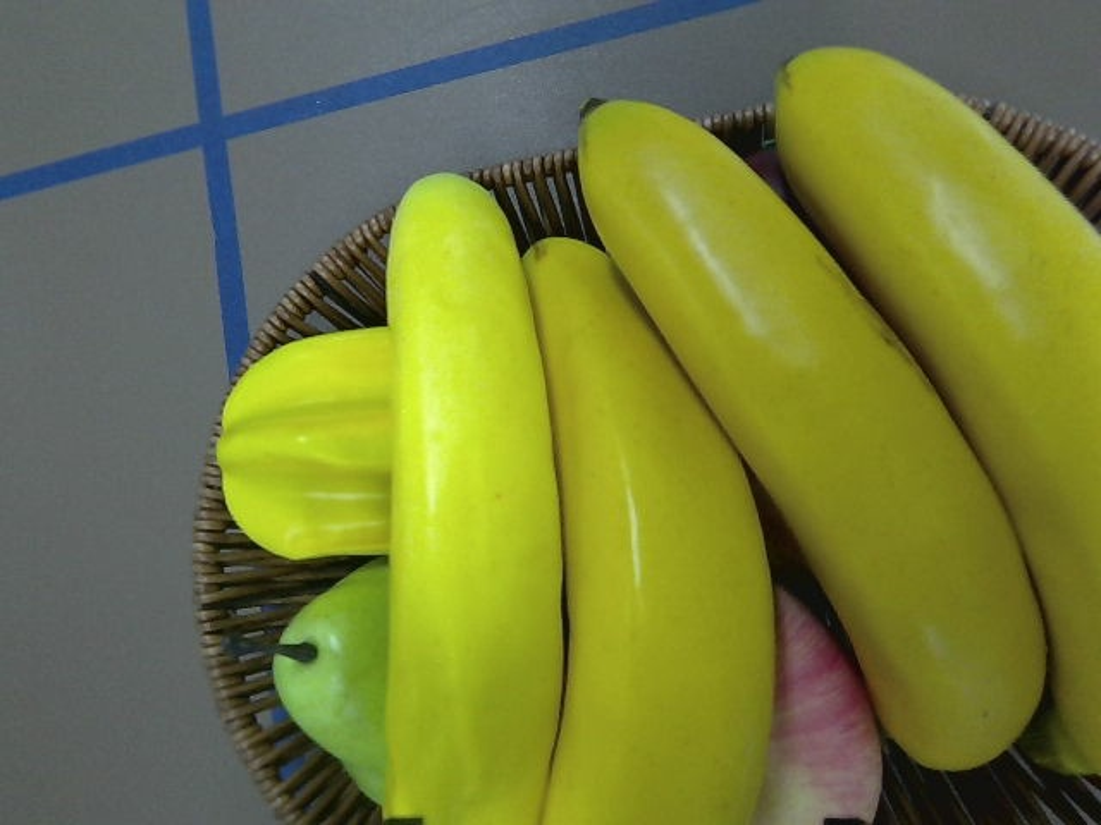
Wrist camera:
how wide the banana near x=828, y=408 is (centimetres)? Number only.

3.8

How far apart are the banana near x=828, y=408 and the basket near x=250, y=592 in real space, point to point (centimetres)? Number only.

18.4

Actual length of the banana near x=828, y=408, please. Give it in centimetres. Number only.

15.8

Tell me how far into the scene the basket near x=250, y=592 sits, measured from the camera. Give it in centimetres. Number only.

24.7

